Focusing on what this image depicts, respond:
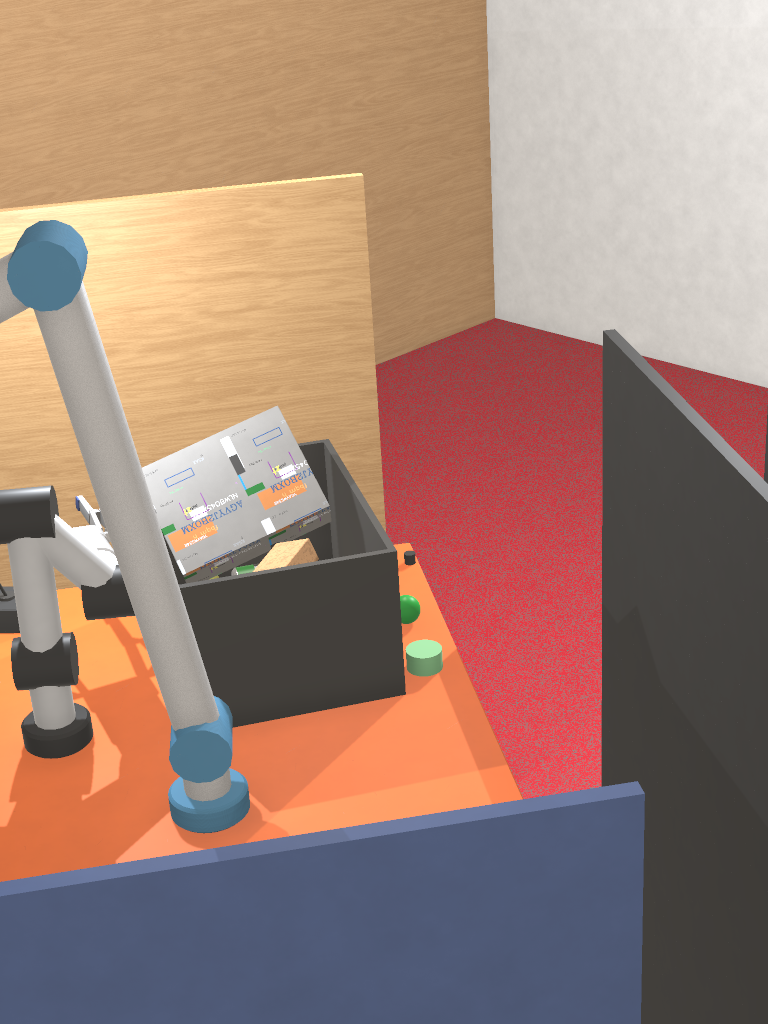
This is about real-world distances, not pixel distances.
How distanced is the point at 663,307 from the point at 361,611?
392.6 cm

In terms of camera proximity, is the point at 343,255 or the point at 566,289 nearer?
the point at 343,255

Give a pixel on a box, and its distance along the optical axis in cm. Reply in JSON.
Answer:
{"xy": [235, 496], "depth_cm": 219.6}

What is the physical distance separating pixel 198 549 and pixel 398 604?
298 millimetres

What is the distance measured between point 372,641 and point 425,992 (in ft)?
2.22

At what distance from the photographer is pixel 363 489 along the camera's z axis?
9.349 feet

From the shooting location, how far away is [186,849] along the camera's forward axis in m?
1.86

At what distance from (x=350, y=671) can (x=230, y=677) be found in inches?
6.39

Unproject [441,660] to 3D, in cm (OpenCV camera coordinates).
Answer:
(8.0, 20.7, 218.9)

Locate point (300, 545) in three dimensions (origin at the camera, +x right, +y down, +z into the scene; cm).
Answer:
(-11.3, 4.5, 212.2)

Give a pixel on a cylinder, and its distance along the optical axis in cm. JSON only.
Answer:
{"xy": [424, 658], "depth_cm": 216.9}

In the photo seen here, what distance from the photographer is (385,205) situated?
5.78m

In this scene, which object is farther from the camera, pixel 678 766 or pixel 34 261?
pixel 678 766

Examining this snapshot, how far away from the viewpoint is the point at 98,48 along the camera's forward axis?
4749 millimetres

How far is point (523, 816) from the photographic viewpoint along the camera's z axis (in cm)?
141.3

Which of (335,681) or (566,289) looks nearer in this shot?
(335,681)

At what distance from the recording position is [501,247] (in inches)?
245.29

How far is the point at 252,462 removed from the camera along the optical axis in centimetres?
221.3

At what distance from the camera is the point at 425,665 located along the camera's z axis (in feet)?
7.13
